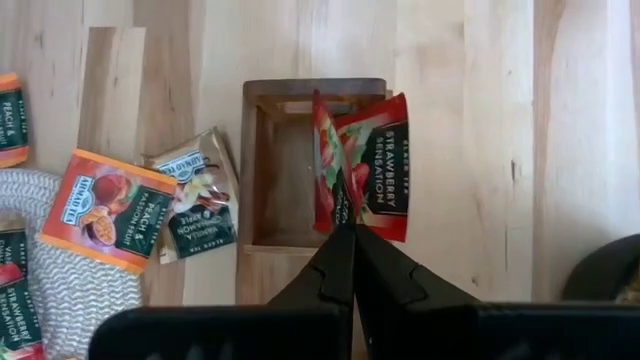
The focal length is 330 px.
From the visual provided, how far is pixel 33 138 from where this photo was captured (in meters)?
0.231

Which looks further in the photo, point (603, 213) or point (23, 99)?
point (23, 99)

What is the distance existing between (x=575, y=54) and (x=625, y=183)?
0.086 metres

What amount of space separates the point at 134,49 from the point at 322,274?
24.0cm

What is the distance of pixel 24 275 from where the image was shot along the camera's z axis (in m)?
0.208

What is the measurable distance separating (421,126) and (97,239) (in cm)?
22.2

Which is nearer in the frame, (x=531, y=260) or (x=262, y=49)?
(x=531, y=260)

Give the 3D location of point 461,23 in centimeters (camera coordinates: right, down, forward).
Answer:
(9.0, -10.4, 21.2)

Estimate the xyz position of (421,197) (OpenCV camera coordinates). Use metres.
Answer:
(0.061, 0.011, 0.206)

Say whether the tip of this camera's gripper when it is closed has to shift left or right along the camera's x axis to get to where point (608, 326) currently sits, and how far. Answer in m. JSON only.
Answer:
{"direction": "right", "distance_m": 0.020}

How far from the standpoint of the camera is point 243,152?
164mm

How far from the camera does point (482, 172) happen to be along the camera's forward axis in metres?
0.204

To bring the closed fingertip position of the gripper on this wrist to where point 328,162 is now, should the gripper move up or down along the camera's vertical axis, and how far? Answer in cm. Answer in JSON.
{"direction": "up", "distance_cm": 2.6}

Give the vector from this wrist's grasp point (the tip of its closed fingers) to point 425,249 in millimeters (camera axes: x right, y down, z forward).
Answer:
(52, 25, 94)

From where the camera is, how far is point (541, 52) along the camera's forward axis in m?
0.206

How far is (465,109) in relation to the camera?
8.18 inches

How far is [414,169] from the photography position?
20.8 centimetres

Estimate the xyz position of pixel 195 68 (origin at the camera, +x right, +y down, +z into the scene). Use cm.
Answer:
(-9.1, -7.8, 22.5)

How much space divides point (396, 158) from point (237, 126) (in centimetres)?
12.1

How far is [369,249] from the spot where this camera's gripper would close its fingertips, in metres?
0.026

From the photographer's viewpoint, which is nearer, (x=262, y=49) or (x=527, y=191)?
(x=527, y=191)

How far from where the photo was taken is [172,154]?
0.214 meters

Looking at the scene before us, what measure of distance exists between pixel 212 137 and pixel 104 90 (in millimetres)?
93

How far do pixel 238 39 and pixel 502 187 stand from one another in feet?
0.660

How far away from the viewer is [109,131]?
227mm
